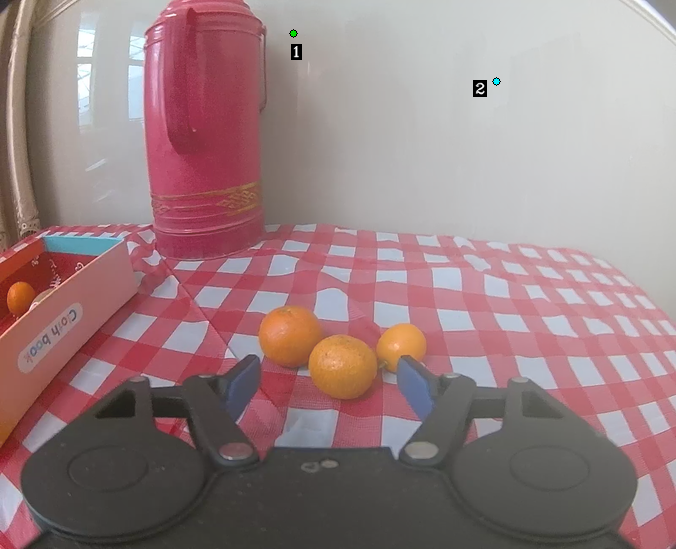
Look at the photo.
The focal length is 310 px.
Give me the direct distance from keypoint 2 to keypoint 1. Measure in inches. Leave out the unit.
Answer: 11.5
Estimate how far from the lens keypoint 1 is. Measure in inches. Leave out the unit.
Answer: 13.1
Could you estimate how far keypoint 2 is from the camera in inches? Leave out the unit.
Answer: 12.8
